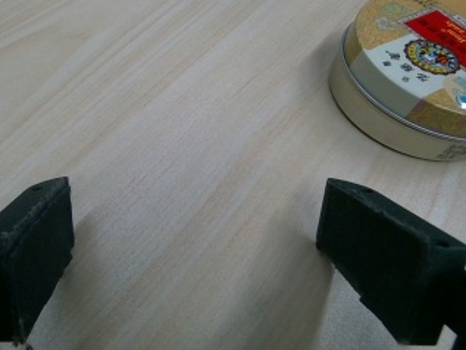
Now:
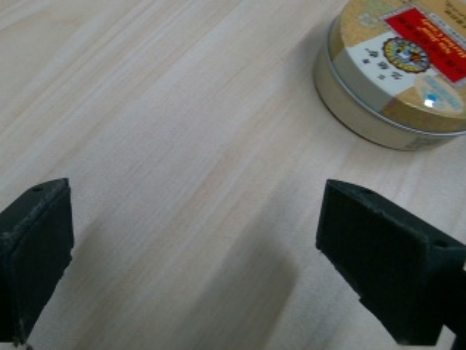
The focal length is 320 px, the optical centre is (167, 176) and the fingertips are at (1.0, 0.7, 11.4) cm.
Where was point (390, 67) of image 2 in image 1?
[415, 69]
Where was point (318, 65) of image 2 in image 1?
[334, 73]
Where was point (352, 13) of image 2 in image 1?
[368, 17]
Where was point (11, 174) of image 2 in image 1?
[7, 185]
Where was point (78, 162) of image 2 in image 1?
[79, 173]
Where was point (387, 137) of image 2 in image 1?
[416, 146]
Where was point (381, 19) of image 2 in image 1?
[400, 22]
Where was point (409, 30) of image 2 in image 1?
[432, 32]
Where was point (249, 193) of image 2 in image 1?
[262, 207]
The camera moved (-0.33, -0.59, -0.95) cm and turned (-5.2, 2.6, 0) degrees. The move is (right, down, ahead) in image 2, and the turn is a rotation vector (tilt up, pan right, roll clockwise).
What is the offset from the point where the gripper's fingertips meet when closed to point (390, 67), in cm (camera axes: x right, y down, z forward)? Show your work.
In image 1: (415, 69)
Lens distortion: small
Without the rotation = (415, 69) rotated by (5.2, -2.6, 0) degrees = (401, 40)
Parallax in y = 40 - 67 = -27 px
Pixels from centre = 40 - 176 = -136 px
Depth = (focal length * move down - pixels from centre * move ahead) / parallax = (320 * (-0.59) - (-136) * (-0.95)) / (-27) = (-188.8 - 129.2) / (-27) = -318 / (-27) = 11.8 cm
Right of the camera = (x - centre x) * depth / focal length = (390 - 167) * 11.8 / 320 = 8.2 cm
Down from the camera = (y - centre y) * depth / focal length = (67 - 176) * 11.8 / 320 = -4.0 cm
From the fingertips = (right, down, depth) - fingertips = (8.2, -4.0, 11.8) - (1.0, 0.7, 11.4) = (7.2, -4.7, 0.4) cm
If I closed now, would that point be between the fingertips? no
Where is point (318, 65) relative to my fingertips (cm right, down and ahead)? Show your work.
In image 1: (334, 73)
Lens distortion: small
Without the rotation = (334, 73) rotated by (5.2, -2.6, 0) degrees = (321, 43)
Parallax in y = 43 - 65 = -22 px
Pixels from centre = 43 - 176 = -133 px
Depth = (focal length * move down - pixels from centre * move ahead) / parallax = (320 * (-0.59) - (-133) * (-0.95)) / (-22) = (-188.8 - 126.35) / (-22) = -315.15 / (-22) = 14.3 cm
Right of the camera = (x - centre x) * depth / focal length = (318 - 167) * 14.3 / 320 = 6.7 cm
Down from the camera = (y - centre y) * depth / focal length = (65 - 176) * 14.3 / 320 = -5.0 cm
From the fingertips = (right, down, depth) - fingertips = (6.7, -5.0, 14.3) - (1.0, 0.7, 11.4) = (5.7, -5.7, 2.9) cm
If I closed now, would that point be between the fingertips? no
